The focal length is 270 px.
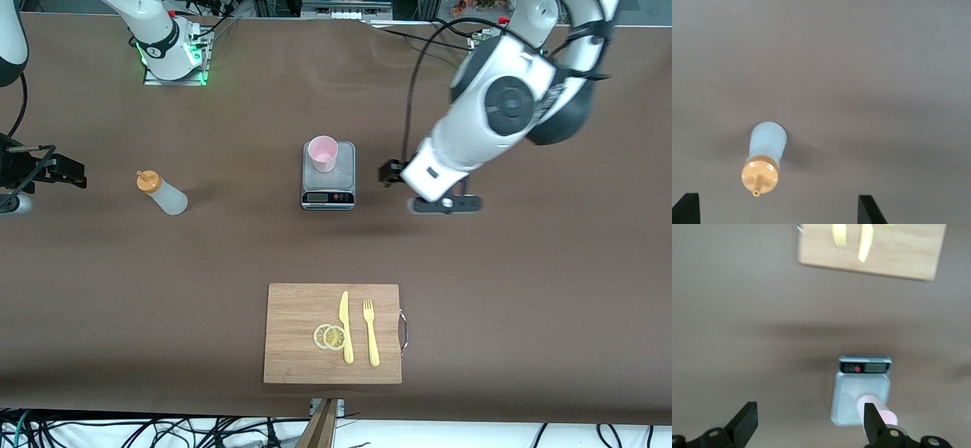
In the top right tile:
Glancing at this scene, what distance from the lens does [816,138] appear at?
1.781ft

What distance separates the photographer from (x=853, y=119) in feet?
1.758

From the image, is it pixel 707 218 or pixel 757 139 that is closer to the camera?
pixel 757 139

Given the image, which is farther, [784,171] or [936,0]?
[784,171]

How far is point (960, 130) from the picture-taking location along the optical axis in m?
0.554

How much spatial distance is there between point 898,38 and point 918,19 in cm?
4.7

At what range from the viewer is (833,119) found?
534 mm

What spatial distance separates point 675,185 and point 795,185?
0.257 m

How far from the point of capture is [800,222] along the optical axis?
595 millimetres

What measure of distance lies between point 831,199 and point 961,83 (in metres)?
0.345

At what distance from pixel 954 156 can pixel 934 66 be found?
0.624 feet

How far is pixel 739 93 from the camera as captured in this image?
50.9cm

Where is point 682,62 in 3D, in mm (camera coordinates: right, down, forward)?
(-264, -92, 487)

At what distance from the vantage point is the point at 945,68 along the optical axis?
0.519 metres

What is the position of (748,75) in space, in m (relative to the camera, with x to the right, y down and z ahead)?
(-0.139, -0.069, 0.501)

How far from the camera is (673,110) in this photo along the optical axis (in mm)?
511

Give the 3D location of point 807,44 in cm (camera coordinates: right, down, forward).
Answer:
(-2.6, -12.4, 49.1)

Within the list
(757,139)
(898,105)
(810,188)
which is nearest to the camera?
(757,139)

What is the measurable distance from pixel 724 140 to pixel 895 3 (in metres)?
0.415

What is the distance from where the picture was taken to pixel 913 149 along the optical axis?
561 millimetres

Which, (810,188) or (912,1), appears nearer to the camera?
(912,1)

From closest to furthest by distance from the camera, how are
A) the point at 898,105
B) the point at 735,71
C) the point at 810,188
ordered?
the point at 735,71
the point at 898,105
the point at 810,188

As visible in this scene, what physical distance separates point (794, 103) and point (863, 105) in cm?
13.5
